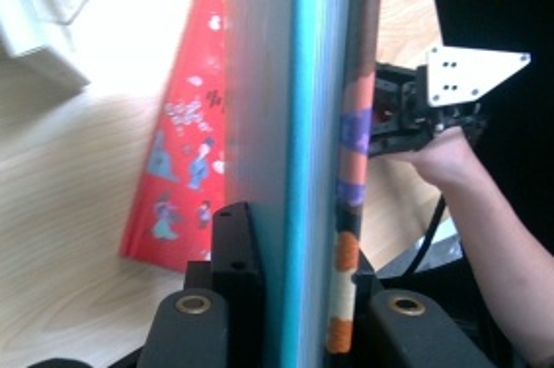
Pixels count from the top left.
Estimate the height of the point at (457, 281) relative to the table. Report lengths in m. 0.033 m
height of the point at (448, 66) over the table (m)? 0.135 m
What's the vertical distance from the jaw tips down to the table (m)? 0.245 m
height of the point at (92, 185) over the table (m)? 0.000 m
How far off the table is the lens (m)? 0.331 m
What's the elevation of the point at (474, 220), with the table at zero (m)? 0.102 m
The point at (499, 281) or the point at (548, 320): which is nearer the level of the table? the point at (499, 281)
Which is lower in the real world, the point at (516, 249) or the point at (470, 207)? the point at (470, 207)
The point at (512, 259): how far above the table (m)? 0.128 m
